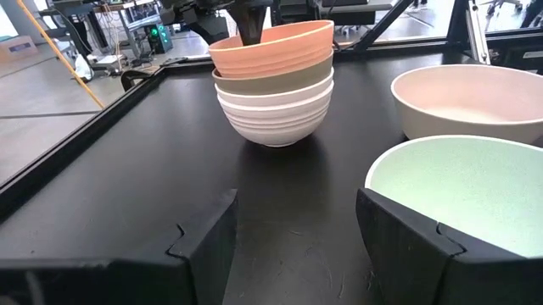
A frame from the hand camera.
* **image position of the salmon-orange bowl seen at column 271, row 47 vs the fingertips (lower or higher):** Higher.
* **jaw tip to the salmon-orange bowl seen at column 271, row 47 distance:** 0.195 m.
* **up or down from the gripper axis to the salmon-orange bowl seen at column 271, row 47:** Up.
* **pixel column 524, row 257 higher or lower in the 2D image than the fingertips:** Lower.
